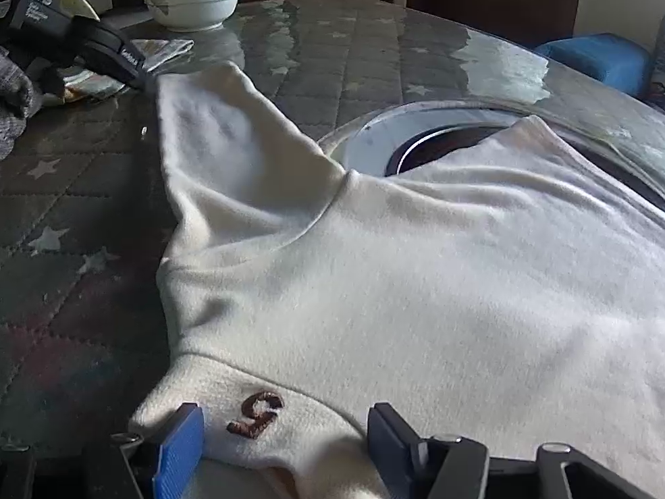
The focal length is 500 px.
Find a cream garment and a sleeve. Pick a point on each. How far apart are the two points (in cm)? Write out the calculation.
Cream garment: pixel (499, 292), depth ~ 22.4 cm
Sleeve: pixel (248, 181), depth ~ 27.6 cm
Gap in the image plane ~ 13.8 cm
Depth gap = 27.6 - 22.4 = 5.2 cm
Straight-line distance = sqrt(gap in the image plane**2 + depth gap**2) = sqrt(13.8**2 + 5.2**2) = 14.7 cm
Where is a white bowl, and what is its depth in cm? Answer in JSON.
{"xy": [200, 2], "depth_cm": 53.1}
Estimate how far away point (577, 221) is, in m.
0.271
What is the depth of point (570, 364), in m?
0.188
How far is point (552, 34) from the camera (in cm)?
174.8
